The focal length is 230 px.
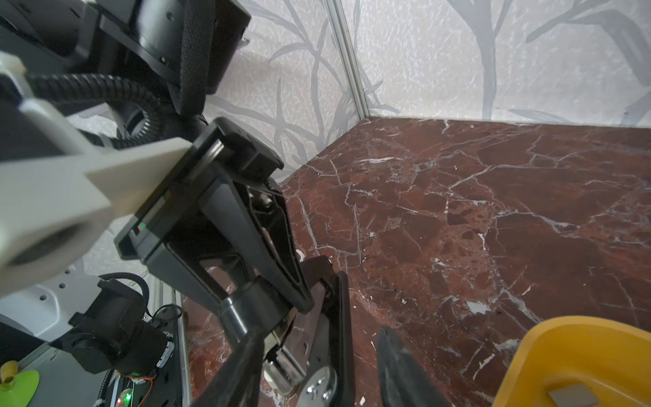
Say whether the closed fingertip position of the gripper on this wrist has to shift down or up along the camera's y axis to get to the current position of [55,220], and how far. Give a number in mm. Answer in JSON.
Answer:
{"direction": "up", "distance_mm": 47}

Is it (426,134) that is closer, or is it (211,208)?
(211,208)

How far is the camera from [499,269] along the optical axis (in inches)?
10.81

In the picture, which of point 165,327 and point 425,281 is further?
point 165,327

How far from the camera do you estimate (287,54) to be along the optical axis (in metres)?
0.65

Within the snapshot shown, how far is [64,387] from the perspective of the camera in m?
0.43

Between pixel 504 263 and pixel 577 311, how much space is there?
0.225 ft

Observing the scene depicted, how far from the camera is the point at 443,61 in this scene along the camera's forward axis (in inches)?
21.07

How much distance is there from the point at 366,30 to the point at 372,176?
16.47 inches

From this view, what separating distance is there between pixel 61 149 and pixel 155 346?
400 millimetres

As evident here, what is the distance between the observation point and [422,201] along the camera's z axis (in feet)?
1.32

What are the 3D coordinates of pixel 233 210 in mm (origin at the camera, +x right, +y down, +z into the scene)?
(-42, 2, 116)

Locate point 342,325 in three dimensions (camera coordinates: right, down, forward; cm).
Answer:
(1.5, 6.8, 13.9)

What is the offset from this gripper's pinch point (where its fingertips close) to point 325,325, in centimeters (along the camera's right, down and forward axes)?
(0.6, 1.8, 4.6)

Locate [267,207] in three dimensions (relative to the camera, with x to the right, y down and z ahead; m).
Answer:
(-0.033, 0.001, 0.154)

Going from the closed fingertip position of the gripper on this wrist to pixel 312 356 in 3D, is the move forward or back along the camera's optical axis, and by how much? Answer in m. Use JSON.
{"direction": "forward", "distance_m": 0.026}

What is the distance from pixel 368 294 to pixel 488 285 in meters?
0.14

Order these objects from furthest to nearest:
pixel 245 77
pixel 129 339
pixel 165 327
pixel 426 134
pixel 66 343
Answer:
pixel 245 77 → pixel 426 134 → pixel 165 327 → pixel 129 339 → pixel 66 343

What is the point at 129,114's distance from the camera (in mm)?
151

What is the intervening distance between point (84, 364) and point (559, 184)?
67.8 cm

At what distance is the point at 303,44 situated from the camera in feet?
2.19

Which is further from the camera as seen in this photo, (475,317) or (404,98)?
(404,98)

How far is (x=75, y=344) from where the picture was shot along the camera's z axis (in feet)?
0.91

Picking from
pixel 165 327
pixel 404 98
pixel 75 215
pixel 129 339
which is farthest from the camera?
pixel 404 98

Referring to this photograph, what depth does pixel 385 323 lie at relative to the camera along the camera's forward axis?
282mm

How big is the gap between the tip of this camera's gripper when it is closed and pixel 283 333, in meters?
0.02

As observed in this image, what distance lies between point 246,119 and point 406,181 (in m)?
0.46
